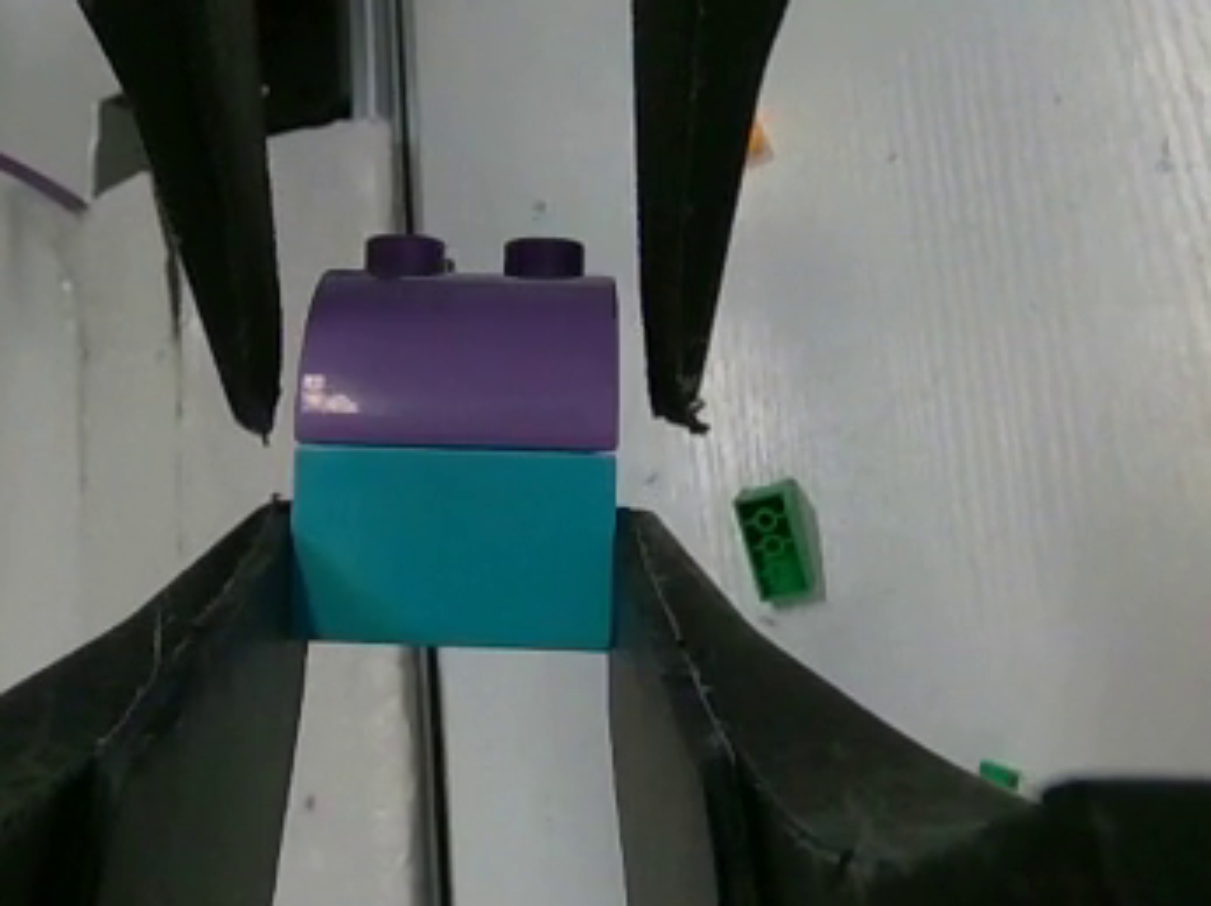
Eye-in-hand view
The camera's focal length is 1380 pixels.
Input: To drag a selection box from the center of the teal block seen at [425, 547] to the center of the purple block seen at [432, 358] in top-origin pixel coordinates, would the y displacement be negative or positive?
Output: Negative
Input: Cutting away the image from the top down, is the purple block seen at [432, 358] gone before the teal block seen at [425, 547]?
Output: Yes
